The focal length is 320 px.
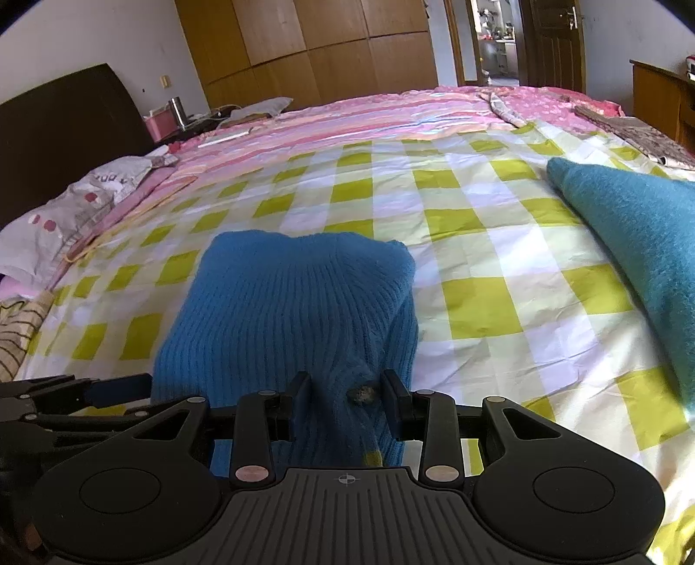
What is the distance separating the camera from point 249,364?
6.48 inches

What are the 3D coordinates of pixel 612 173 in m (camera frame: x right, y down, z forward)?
(0.253, -0.122, 0.215)

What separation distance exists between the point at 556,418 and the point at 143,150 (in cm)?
175.6

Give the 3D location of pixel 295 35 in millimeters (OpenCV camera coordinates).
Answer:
(-361, -1792, 1631)

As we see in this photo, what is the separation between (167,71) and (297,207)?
206.5 cm

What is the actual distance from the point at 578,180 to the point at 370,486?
0.340 metres

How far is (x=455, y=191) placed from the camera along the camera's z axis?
1.173 feet

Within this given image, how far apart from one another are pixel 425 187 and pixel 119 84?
1630 millimetres

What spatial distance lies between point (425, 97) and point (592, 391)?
970mm

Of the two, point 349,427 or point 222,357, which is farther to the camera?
point 222,357

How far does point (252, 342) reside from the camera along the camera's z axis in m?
0.184

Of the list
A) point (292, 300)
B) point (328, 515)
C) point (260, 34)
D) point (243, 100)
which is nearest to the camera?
point (328, 515)

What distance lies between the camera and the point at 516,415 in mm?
76

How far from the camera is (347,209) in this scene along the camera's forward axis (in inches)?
14.78

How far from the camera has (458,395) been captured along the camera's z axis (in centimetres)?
18.6

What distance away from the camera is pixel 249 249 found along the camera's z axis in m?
0.279

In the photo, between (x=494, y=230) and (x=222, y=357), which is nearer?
(x=222, y=357)

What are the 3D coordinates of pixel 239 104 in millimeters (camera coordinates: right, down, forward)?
(-808, -1457, 2002)

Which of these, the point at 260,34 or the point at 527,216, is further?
the point at 260,34

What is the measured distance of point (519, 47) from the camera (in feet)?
8.443

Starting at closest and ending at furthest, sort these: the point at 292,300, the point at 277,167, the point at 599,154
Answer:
the point at 292,300 < the point at 599,154 < the point at 277,167

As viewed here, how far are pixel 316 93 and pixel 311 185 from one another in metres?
1.983

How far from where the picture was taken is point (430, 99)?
820 mm
